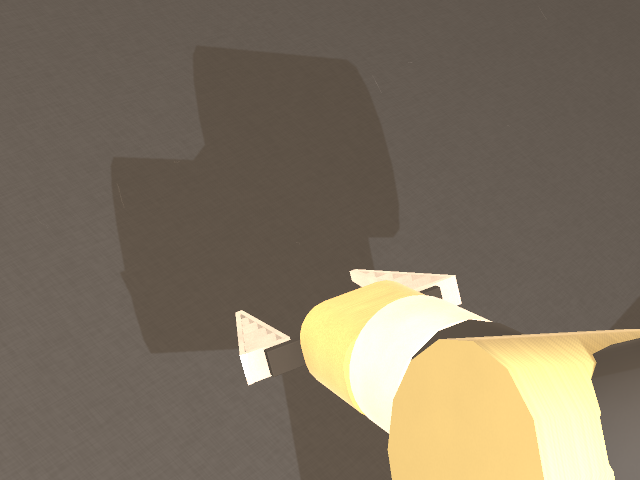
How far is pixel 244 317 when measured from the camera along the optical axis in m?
0.655

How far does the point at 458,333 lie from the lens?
1.534 feet

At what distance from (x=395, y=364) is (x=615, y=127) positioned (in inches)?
32.11

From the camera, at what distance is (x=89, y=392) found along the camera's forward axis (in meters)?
0.734

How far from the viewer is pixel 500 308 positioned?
3.117 ft

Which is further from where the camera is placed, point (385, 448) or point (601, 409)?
point (385, 448)

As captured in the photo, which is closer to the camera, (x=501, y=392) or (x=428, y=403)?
(x=501, y=392)

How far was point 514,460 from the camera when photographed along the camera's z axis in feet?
1.223

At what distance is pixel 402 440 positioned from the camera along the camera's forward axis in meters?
0.427

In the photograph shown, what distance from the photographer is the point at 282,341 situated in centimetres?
58.7

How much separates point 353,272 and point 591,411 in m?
0.315

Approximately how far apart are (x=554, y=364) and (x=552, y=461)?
0.037 m

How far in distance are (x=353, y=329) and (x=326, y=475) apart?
0.255 m

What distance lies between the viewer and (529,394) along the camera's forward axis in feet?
1.220

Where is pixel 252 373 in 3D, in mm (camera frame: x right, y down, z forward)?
(-34, 67, 584)

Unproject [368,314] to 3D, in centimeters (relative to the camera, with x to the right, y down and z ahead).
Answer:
(2.3, 3.5, 54.7)

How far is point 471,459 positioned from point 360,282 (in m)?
0.291

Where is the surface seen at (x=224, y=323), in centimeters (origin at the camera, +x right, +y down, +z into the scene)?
(-6.8, 5.9, 81.9)

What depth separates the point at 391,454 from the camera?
433mm

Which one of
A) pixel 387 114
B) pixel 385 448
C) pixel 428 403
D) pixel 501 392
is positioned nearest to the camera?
pixel 501 392

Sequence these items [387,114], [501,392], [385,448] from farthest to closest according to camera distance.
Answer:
[387,114] → [385,448] → [501,392]

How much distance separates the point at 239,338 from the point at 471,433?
0.782 feet
